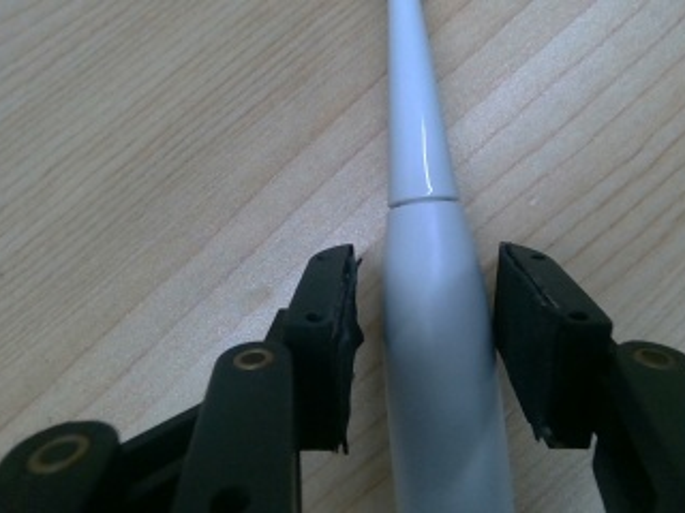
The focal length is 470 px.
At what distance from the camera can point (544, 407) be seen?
0.236 ft

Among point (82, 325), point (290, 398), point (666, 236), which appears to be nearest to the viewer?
point (290, 398)

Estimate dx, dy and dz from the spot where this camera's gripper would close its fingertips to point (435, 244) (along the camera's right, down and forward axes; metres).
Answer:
(-0.001, -0.010, -0.026)

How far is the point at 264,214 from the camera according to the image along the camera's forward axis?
0.122 m

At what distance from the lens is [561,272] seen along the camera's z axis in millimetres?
78

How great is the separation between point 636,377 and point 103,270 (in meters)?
0.125

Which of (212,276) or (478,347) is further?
(212,276)

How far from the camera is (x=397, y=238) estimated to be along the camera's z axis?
3.55 inches

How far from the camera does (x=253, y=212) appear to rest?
0.403 feet

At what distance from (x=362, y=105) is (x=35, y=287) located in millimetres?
101

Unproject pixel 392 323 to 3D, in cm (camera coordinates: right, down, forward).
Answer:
(1.0, 1.3, 8.9)

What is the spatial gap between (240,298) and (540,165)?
0.271 ft

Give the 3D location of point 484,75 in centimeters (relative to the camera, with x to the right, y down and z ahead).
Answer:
(3.6, -4.6, 11.5)

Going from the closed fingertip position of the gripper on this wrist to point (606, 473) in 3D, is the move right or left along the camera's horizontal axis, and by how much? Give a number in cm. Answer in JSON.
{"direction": "right", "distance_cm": 2.0}

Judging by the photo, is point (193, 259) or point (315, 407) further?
point (193, 259)

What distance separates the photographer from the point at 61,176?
5.21 inches

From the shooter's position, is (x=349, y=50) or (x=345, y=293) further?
(x=349, y=50)

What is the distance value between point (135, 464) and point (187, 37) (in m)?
0.109

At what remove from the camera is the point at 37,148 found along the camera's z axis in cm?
13.4

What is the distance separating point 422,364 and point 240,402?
0.117 feet

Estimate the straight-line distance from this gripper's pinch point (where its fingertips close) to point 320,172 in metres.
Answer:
0.039

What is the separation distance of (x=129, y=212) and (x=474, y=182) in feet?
0.298

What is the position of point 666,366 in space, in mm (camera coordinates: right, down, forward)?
(46, 16, 62)

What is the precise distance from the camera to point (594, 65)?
0.362ft

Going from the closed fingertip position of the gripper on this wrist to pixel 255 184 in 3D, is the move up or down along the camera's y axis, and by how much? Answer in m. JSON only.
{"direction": "up", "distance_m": 0.026}

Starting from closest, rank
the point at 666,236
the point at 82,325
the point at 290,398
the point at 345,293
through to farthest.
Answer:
the point at 290,398, the point at 345,293, the point at 666,236, the point at 82,325

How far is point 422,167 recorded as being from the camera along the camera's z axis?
89mm
